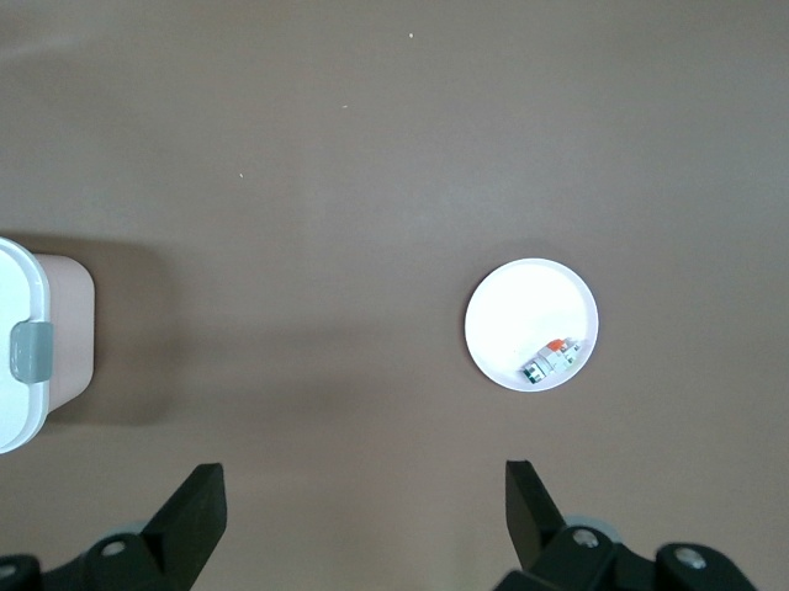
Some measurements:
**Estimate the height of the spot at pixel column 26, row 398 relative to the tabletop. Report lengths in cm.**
Approx. 15.6cm.

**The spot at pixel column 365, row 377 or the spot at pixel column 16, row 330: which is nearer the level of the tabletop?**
The spot at pixel column 365, row 377.

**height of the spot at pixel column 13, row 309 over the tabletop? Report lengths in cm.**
Approx. 15.6cm.

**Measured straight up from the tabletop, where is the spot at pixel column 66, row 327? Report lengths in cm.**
Approx. 8.6cm.

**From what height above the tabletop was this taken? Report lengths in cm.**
Approx. 65.7cm.

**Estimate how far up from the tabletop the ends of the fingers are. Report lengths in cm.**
Approx. 49.9cm.

